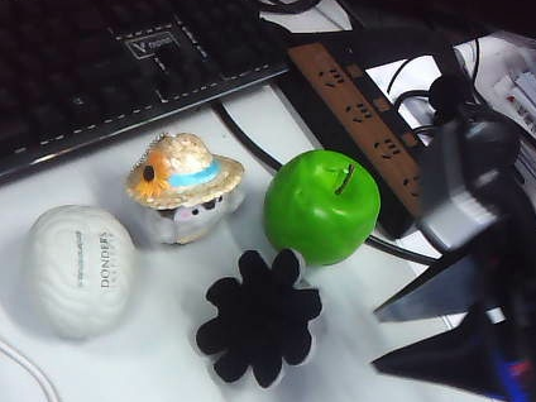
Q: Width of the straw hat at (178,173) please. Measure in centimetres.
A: 4.9 cm
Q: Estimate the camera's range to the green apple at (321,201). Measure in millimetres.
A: 376 mm
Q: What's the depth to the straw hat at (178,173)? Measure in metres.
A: 0.344 m
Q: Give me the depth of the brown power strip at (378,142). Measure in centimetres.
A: 49.2 cm
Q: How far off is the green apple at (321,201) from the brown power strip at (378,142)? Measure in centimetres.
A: 14.6 cm
